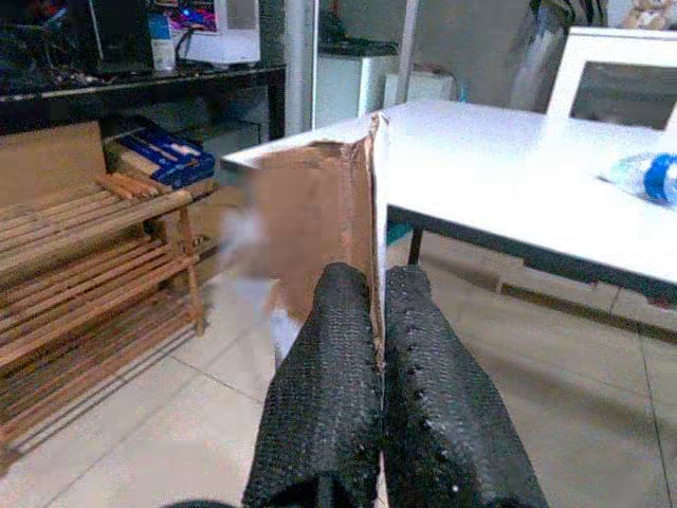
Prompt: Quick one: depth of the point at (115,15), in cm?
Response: ~105.0 cm

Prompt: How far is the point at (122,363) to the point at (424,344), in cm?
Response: ~115.8 cm

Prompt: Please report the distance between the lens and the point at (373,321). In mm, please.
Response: ~79 mm

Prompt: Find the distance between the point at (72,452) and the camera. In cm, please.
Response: ~91.5 cm

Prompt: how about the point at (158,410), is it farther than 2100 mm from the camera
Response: No

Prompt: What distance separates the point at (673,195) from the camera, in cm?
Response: ~45.9 cm

